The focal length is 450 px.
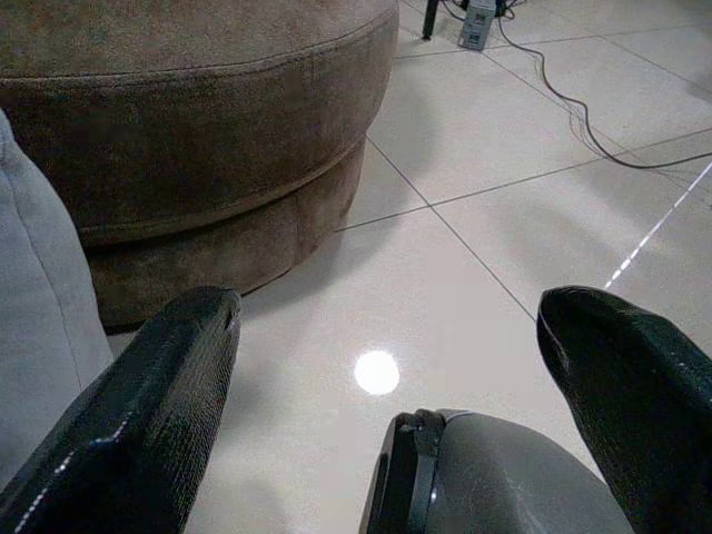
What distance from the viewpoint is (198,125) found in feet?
1.21

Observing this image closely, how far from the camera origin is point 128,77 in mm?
320

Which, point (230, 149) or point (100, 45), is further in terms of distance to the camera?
point (230, 149)

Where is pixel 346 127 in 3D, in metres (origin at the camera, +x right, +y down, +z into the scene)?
(-0.009, -0.151, 0.507)

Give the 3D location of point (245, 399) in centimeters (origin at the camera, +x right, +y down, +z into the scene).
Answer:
(-13.0, 16.2, 54.1)

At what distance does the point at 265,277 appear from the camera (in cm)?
59.4

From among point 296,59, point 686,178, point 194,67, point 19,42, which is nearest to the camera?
point 19,42

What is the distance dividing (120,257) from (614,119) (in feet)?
3.89

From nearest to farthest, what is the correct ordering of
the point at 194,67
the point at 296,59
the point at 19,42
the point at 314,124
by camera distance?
1. the point at 19,42
2. the point at 194,67
3. the point at 296,59
4. the point at 314,124

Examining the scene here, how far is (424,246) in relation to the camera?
30.05 inches

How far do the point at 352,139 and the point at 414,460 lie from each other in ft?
1.37

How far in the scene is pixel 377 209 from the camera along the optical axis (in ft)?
2.67

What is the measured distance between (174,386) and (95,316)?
27.2cm

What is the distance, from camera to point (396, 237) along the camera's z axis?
0.77 metres

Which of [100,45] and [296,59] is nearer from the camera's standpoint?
[100,45]

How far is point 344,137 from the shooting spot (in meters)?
0.52

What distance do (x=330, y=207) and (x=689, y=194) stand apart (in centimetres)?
80.8

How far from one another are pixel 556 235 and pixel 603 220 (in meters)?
0.12

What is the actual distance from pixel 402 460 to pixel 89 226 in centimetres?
34.5

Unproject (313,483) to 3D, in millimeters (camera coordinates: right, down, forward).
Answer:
(-44, 232, 482)

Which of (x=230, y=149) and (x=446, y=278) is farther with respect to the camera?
(x=446, y=278)

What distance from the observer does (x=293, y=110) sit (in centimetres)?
41.8

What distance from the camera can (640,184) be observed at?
95.8 cm
